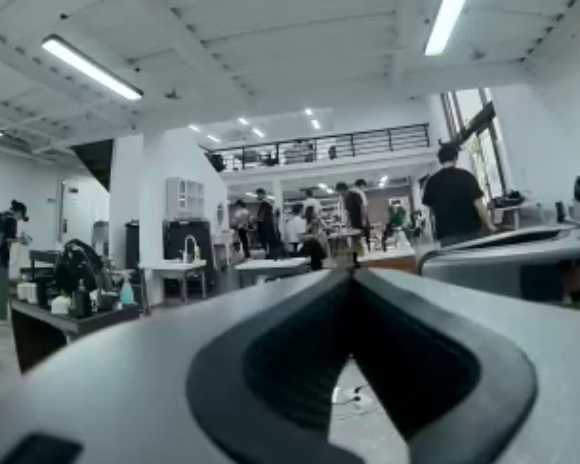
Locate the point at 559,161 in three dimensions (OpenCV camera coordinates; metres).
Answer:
(3.358, -0.627, 2.613)

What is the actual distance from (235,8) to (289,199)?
11.447ft

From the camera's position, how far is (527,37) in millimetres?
2002

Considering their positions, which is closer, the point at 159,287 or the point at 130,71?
the point at 130,71

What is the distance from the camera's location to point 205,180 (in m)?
5.24

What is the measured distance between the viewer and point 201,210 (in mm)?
5303

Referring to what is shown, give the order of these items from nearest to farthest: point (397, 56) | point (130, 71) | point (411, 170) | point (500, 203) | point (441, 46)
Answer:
point (441, 46) < point (397, 56) < point (130, 71) < point (500, 203) < point (411, 170)

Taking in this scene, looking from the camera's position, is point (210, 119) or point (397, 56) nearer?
point (397, 56)

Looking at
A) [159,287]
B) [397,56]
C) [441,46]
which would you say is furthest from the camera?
[159,287]

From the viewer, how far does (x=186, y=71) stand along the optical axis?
2810 mm

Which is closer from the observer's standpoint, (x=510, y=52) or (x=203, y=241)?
(x=510, y=52)

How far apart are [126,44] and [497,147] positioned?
5.86 metres

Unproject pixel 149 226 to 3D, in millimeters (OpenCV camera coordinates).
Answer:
(-1902, -1, 3966)

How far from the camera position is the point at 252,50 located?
246.4cm

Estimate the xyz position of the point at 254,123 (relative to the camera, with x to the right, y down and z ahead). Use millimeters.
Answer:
(-631, -1756, 4586)

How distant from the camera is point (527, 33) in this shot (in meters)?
1.93

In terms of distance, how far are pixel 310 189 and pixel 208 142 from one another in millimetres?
1967

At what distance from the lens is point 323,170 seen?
4.87 metres

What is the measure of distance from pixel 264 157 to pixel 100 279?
363.7cm

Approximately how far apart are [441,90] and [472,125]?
2.18 meters

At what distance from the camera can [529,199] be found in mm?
3221

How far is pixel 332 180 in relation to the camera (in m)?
4.91

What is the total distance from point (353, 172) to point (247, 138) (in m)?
1.95
